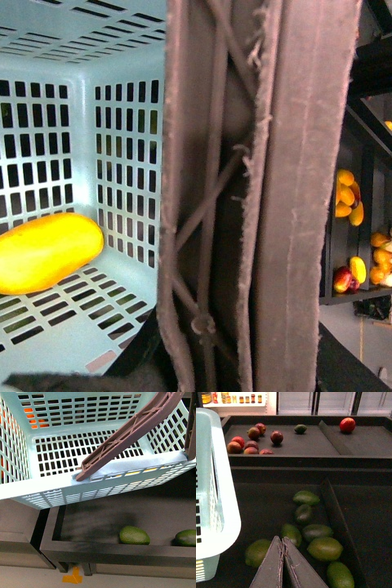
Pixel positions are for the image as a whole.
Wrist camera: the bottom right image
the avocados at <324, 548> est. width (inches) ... 3.3
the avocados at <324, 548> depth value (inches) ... 20.9
